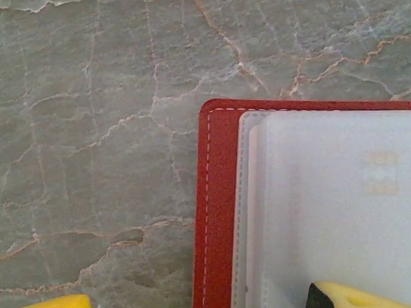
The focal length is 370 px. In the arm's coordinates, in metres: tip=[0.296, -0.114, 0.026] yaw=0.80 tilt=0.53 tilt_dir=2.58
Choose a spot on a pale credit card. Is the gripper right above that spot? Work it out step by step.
Pale credit card: at (385, 194)
Spot straight below the gripper: (205, 285)
Error right in the picture ~ 0.048 m
Error up in the picture ~ 0.026 m
Picture right, in the arm's axes = (cos(yaw), sin(yaw)) = (cos(0.80), sin(0.80)) = (0.697, 0.717)
Picture up, in the arm's axes = (-sin(yaw), cos(yaw)) = (-0.717, 0.697)
Move = error right * picture right + error up * picture up = 0.048 * (0.697, 0.717) + 0.026 * (-0.717, 0.697) = (0.015, 0.053) m
New position = tip + move = (0.296, -0.114) + (0.015, 0.053) = (0.311, -0.061) m
Length of the move = sqrt(0.015**2 + 0.053**2) = 0.055 m
Lined up (within 0.02 m)? 0.055 >= 0.02, so no
